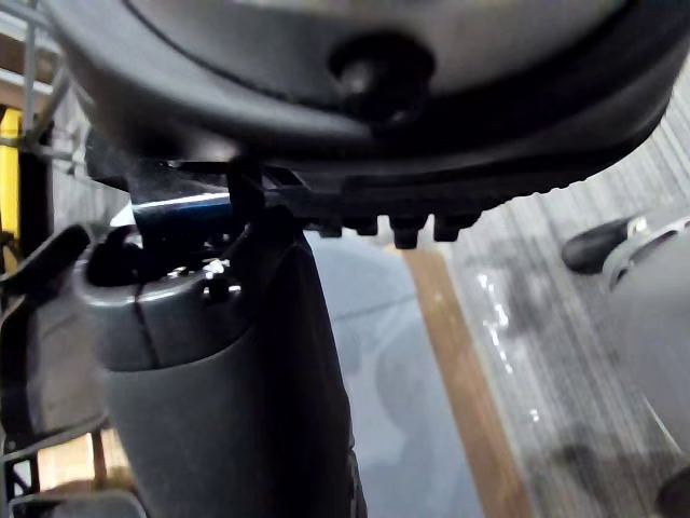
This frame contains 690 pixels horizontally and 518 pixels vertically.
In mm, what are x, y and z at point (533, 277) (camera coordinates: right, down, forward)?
(325, 25, 586)

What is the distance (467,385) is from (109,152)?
27.29 inches

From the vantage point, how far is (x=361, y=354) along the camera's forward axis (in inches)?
14.03

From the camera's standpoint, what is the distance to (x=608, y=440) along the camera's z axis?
1.764ft

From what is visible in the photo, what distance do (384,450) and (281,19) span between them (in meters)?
0.38

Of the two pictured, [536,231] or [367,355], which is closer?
[367,355]

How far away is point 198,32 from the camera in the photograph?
4.4cm

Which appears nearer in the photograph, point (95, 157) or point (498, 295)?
point (95, 157)

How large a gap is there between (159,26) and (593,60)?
0.06 meters

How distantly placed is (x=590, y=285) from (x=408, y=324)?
0.32 metres

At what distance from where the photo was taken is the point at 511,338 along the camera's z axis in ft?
1.99

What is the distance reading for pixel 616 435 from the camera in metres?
0.53

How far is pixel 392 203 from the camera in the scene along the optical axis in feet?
0.24

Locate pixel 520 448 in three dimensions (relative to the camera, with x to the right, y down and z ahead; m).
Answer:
(0.312, 0.342, 0.607)

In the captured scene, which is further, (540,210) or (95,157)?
(540,210)

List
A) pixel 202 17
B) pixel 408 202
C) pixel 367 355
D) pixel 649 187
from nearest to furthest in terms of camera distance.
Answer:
pixel 202 17 < pixel 408 202 < pixel 367 355 < pixel 649 187

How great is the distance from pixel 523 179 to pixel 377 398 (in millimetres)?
342

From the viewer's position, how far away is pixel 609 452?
538 millimetres

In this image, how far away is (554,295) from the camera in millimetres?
570

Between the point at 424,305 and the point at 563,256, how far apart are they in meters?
0.25

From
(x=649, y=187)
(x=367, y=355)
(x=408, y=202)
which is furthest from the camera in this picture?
(x=649, y=187)

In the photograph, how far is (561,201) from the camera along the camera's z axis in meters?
0.56

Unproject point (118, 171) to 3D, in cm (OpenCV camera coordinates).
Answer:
(-4.4, -1.7, 6.1)
